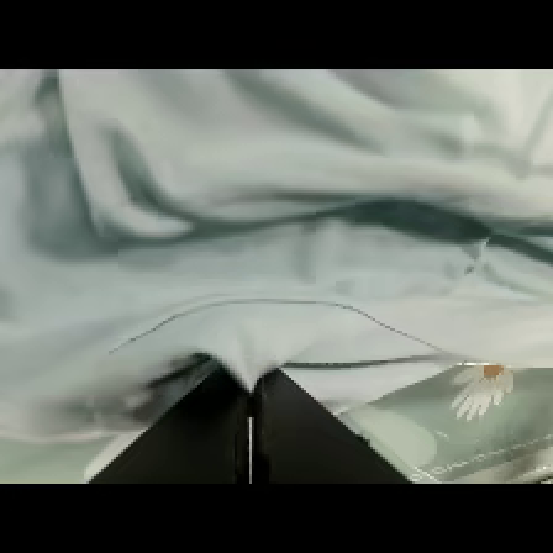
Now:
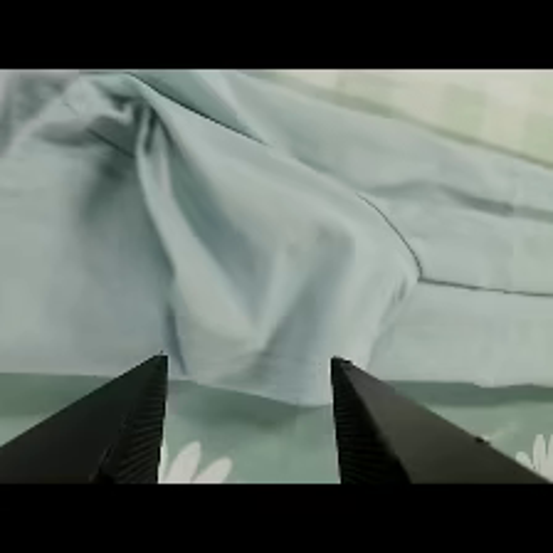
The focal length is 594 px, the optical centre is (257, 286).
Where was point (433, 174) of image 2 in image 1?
out of view
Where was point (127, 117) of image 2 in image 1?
out of view
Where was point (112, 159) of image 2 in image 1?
out of view
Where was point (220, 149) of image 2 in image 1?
out of view
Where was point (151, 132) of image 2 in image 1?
out of view
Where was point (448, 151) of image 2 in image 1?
out of view
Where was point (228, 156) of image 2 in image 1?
out of view
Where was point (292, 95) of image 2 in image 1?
out of view
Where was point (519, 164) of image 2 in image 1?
out of view
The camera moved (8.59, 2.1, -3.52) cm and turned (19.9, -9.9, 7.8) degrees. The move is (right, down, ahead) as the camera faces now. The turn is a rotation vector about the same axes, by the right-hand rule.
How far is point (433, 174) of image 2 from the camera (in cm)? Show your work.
Match in image 1: out of view, so can't triangulate
Depth ≈ 38.2 cm
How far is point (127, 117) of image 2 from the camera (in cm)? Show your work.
Match in image 1: out of view, so can't triangulate
Depth ≈ 29.3 cm
